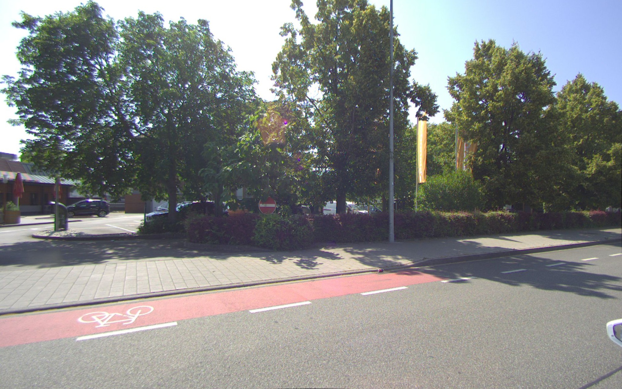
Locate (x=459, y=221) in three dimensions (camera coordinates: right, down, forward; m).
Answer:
(6.35, 1.03, 13.83)

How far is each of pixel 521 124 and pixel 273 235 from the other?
49.5ft

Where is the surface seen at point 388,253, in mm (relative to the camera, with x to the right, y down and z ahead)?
(2066, 1501, 8719)

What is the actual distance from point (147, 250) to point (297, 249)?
421 centimetres

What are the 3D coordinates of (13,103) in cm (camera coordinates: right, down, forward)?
(-1144, -342, 1219)

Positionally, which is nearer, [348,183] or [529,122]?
[348,183]

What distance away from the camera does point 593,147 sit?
80.2 ft

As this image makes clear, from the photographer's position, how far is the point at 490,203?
62.7ft

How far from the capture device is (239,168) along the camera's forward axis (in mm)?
10205

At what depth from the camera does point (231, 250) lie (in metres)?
9.16

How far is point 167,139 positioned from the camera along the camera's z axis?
14.2 m

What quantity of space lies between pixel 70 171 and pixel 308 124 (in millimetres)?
10228

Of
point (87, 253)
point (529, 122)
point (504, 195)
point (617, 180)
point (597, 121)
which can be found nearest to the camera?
point (87, 253)

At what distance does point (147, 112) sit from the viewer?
1500 cm

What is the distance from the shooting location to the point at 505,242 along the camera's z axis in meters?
11.4

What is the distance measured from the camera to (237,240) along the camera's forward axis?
10.1m

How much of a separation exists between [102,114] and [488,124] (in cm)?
2024

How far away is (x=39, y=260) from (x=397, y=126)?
40.4 ft

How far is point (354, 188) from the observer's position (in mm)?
12932

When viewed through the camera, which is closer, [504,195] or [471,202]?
[471,202]

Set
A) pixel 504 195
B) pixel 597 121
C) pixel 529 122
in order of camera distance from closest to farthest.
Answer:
pixel 529 122, pixel 504 195, pixel 597 121

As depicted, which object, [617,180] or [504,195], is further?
[617,180]

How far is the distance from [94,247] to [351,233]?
27.2ft
